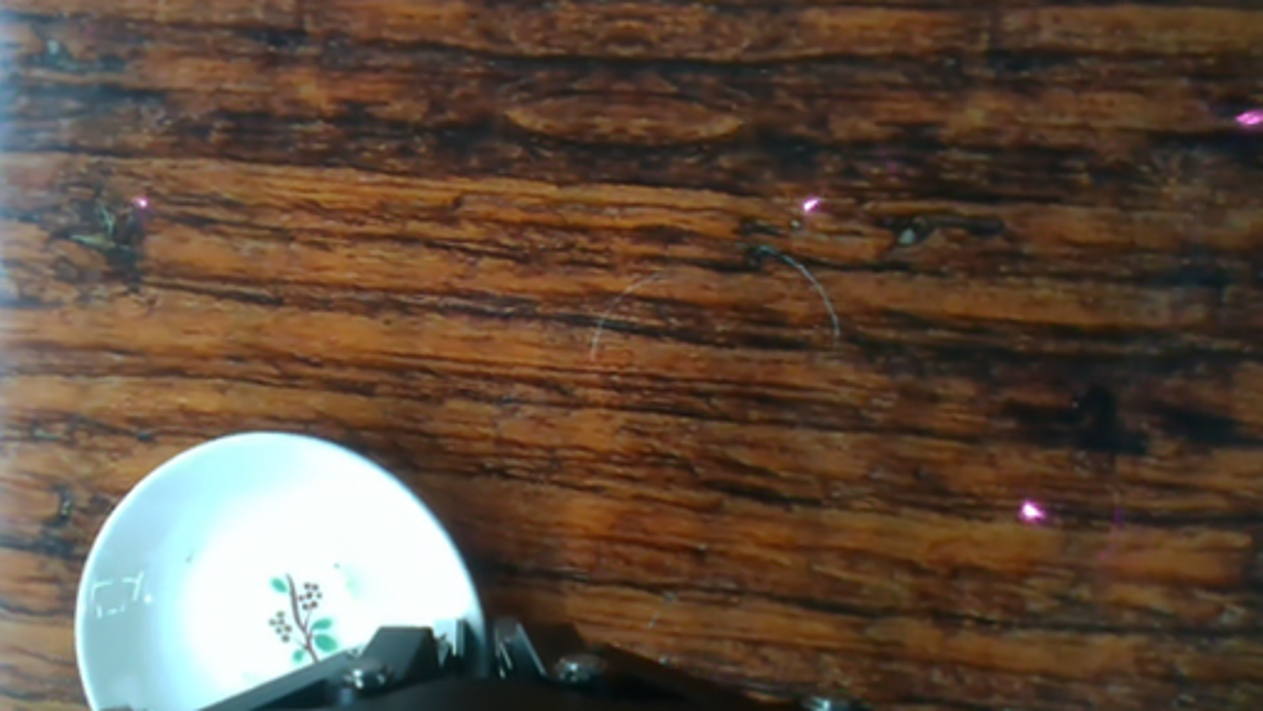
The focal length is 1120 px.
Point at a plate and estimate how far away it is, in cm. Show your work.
Location: (273, 551)
Edges: (78, 610), (432, 515)
Size in the image = sqrt((432 - 78)^2 + (610 - 515)^2) = 367 px
Physical size ≈ 8.7 cm
Distance from the camera = focal length * physical size / size in the image = 1120 * 8.7 / 367 = 26.6 cm
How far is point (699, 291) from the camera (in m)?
0.26
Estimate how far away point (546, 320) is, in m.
0.27
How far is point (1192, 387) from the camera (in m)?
0.24
